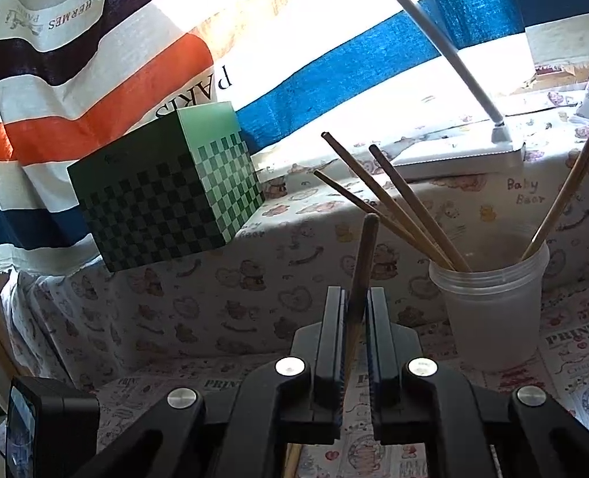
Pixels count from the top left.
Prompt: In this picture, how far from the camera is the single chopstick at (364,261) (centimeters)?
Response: Its depth is about 11.8cm.

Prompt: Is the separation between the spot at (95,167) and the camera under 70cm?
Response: yes

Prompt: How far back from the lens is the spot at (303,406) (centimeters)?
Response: 7.7cm or so.

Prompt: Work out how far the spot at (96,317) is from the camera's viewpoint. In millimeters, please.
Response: The camera is 460mm from the spot at (96,317).

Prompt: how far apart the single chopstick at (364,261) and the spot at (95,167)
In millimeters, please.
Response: My estimate is 327mm.

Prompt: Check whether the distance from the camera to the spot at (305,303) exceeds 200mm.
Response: yes

